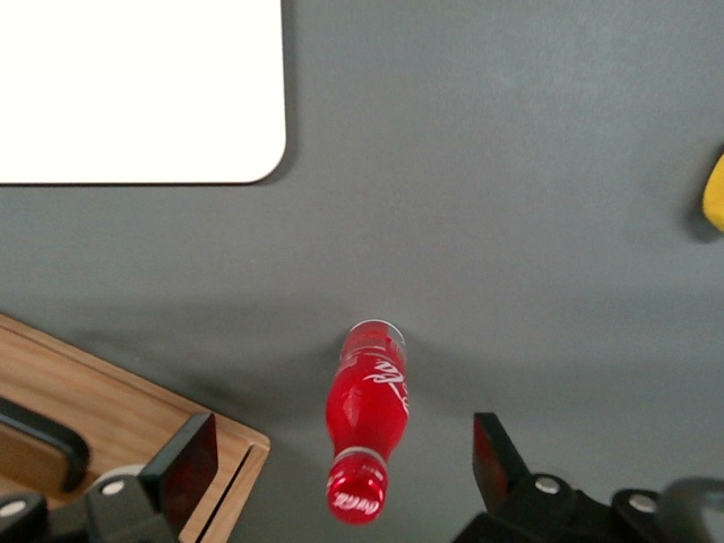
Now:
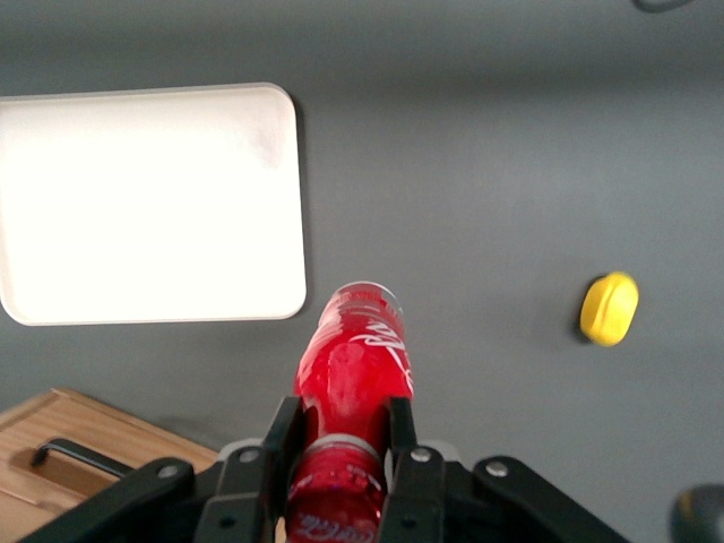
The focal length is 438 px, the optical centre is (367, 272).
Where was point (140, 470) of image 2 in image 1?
on the gripper
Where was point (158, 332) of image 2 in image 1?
[66, 202]
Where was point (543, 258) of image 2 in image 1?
[656, 99]
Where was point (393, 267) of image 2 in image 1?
[421, 107]
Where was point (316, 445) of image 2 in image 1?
moved
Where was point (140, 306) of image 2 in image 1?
[36, 160]
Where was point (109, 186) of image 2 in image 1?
out of view
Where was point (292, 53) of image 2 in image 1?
out of view
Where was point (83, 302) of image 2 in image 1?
out of view
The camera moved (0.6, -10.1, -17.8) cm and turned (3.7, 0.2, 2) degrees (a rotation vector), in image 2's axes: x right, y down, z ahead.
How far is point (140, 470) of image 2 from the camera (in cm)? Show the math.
Same point in image 1: it moves with the camera, so can't triangulate
Estimated depth ≈ 10.4 cm
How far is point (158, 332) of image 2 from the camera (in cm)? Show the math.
Same point in image 1: (66, 202)
Lens distortion: small
Without the rotation = (66, 202) rotated by (-3.7, -0.2, -2) degrees = (64, 241)
Disparity in x = 64 − 158 = -94 px
Pixels from centre = 64 − 367 = -303 px
Depth = (focal length × move right − pixels from centre × move ahead) ÷ disparity = (438 × 0.6 − (-303) × (-17.8)) ÷ (-94) = (262.8 − 5393.4) ÷ (-94) = -5130.6 ÷ (-94) = 54.6 cm
